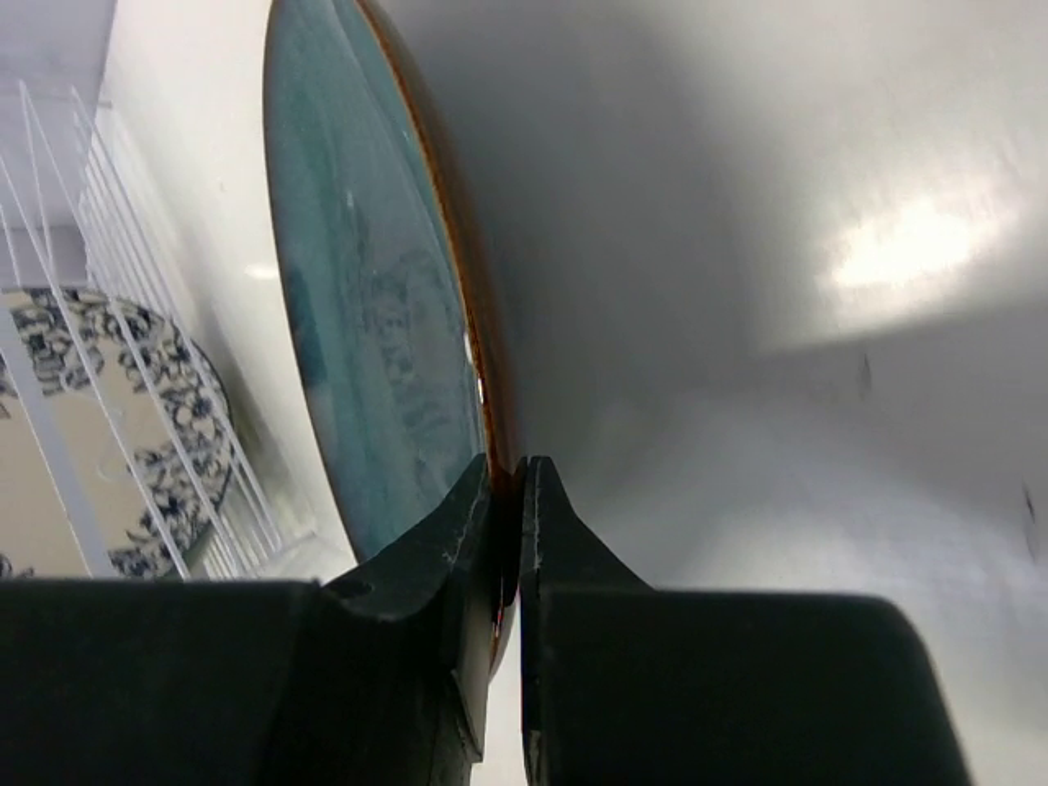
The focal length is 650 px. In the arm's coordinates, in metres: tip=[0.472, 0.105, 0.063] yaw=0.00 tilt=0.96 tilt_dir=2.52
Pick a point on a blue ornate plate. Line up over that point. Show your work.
Blue ornate plate: pixel (38, 547)
Where the gripper would land: (632, 423)
Offset right in the picture: about -0.312 m
Offset up in the picture: about -0.146 m
Picture right, in the arm's axes = (cos(yaw), sin(yaw)) = (cos(0.00), sin(0.00)) = (1.000, 0.000)
Picture up, in the arm's axes = (-sin(yaw), cos(yaw)) = (0.000, 1.000)
Move = offset right * picture right + offset up * picture up = -0.312 * (1.000, 0.000) + (-0.146) * (0.000, 1.000) = (-0.312, -0.146) m
Target = tip + move = (0.472, 0.105) + (-0.312, -0.146) = (0.160, -0.041) m
Distance to move = sqrt((-0.312)^2 + (-0.146)^2) = 0.344 m
Already lined up (within 0.02 m)? 0.344 >= 0.02, so no
